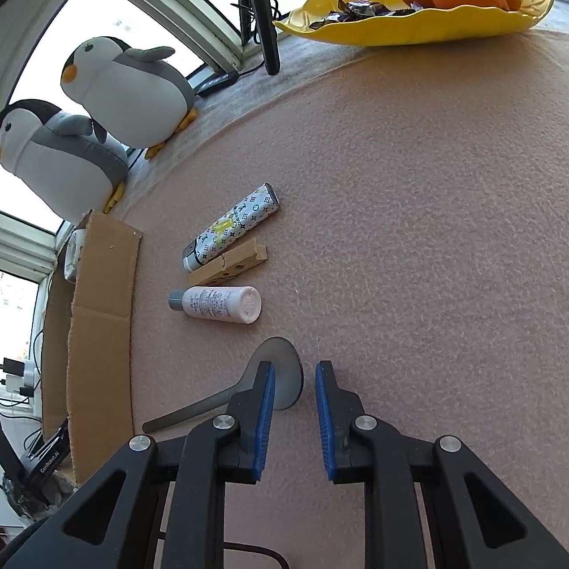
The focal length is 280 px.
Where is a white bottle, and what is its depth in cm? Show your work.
Position in the image: (219, 304)
Edge pixels: (215, 286), (215, 320)
Apparent size = 320 - 286 = 34 px
Real size ≈ 1.9 cm
Distance from the camera = focal length * real size / apparent size = 280 * 1.9 / 34 = 15.6 cm
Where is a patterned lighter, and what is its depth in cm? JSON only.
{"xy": [232, 226], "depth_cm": 16.8}
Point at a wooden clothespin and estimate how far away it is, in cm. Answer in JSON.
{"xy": [228, 267], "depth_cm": 15.9}
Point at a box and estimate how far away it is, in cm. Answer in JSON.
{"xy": [102, 300], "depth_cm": 19.7}
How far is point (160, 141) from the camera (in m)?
0.297
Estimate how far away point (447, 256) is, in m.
0.110
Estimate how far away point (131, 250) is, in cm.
23.8
